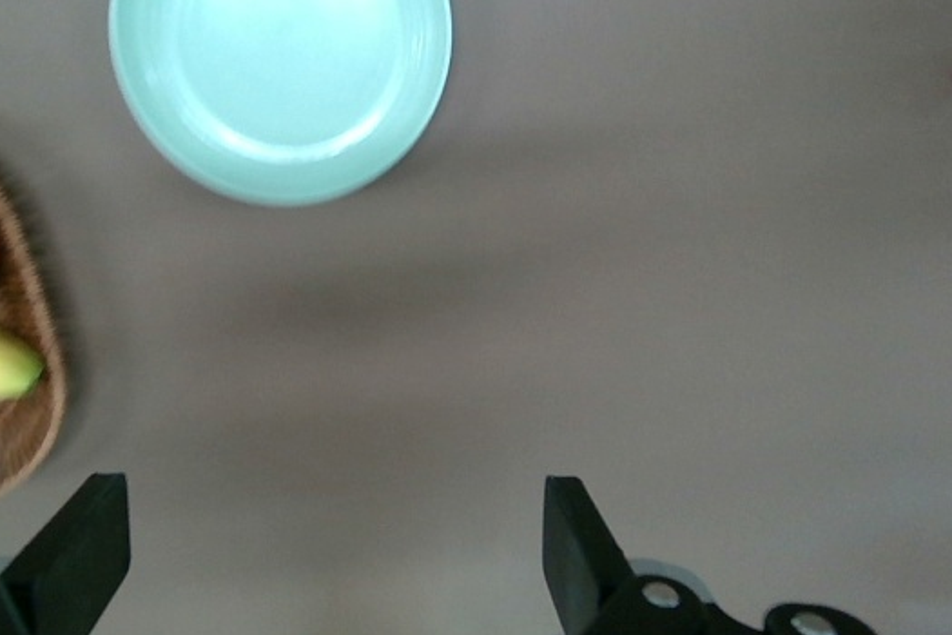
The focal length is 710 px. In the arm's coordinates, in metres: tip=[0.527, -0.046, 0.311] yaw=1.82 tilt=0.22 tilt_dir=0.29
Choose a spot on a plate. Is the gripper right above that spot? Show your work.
Plate: at (280, 22)
Where the gripper would land: (360, 183)
Offset right in the picture ≈ -0.046 m
Offset up in the picture ≈ 0.097 m
Picture right, in the arm's axes = (cos(yaw), sin(yaw)) = (cos(1.82), sin(1.82)) = (-0.247, 0.969)
Picture up, in the arm's axes = (-sin(yaw), cos(yaw)) = (-0.969, -0.247)
Move = offset right × picture right + offset up × picture up = -0.046 × (-0.247, 0.969) + 0.097 × (-0.969, -0.247) = (-0.083, -0.069) m
Target = tip + move = (0.527, -0.046) + (-0.083, -0.069) = (0.444, -0.115) m
Length of the move = √((-0.083)² + (-0.069)²) = 0.108 m
Lined up (within 0.02 m)? 0.108 ≥ 0.02, so no
